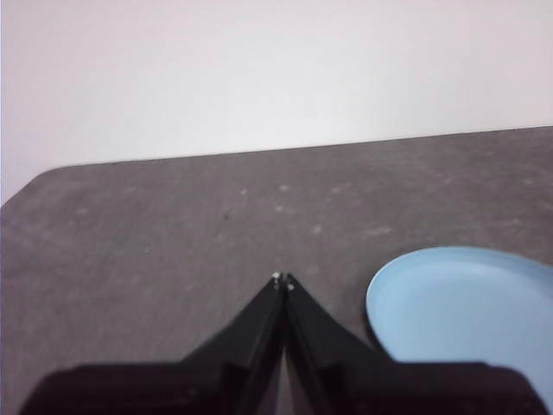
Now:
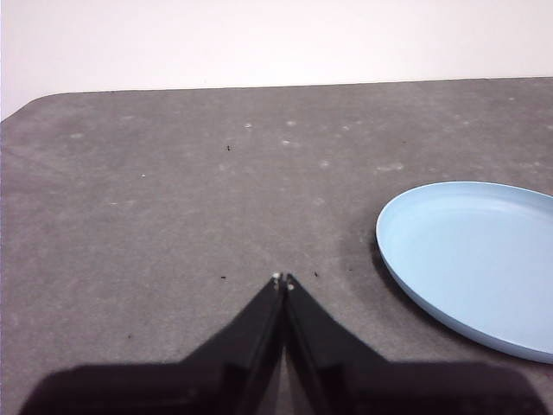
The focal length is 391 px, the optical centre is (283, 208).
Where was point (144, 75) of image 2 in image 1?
[145, 146]
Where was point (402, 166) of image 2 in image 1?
[389, 229]
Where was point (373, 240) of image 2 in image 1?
[364, 309]
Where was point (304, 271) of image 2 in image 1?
hidden
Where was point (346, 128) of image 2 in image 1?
[335, 191]
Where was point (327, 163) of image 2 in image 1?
[319, 229]
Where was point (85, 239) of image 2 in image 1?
[93, 321]
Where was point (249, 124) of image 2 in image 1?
[244, 191]
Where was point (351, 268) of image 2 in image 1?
hidden
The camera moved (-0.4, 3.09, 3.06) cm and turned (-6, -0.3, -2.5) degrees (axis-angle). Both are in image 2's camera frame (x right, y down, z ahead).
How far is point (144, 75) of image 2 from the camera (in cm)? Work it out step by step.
Same point in image 1: (145, 146)
Lens distortion: small
Without the rotation = (145, 146) rotated by (6, 0.3, 2.5) degrees = (148, 97)
Shift in y = 97 - 75 = 22 px
Pixels from centre = 97 - 208 = -111 px
Depth = (focal length · move down - pixels from centre · move ahead) / shift = (391 · 3.09 - (-111) · 3.06) / 22 = (1208.19 - (-339.66)) / 22 = 1547.85 / 22 = 70.4 cm
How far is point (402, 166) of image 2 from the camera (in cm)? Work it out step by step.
Same point in image 1: (389, 229)
Lens distortion: small
Without the rotation = (389, 229) rotated by (6, 0.3, 2.5) degrees = (391, 193)
Shift in y = 193 - 166 = 27 px
Pixels from centre = 193 - 208 = -15 px
Depth = (focal length · move down - pixels from centre · move ahead) / shift = (391 · 3.09 - (-15) · 3.06) / 27 = (1208.19 - (-45.9)) / 27 = 1254.09 / 27 = 46.4 cm
